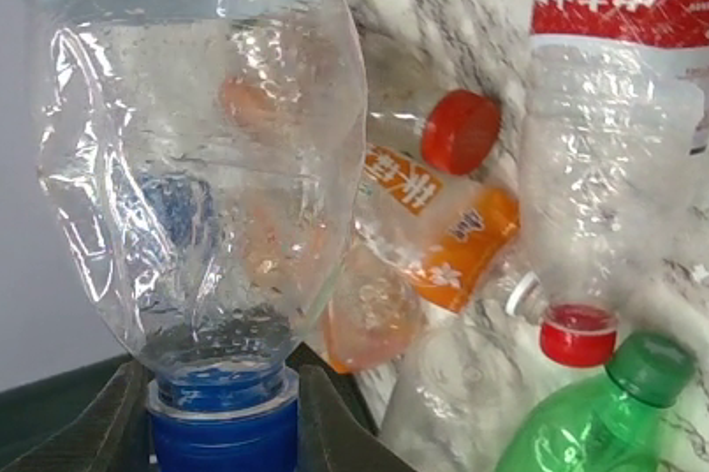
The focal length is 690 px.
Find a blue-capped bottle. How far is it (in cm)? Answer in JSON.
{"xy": [201, 88], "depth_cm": 10.4}
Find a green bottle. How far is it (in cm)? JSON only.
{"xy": [588, 444], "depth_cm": 30.7}
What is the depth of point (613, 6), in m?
0.228
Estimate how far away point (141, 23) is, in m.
0.102
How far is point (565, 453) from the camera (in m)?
0.314
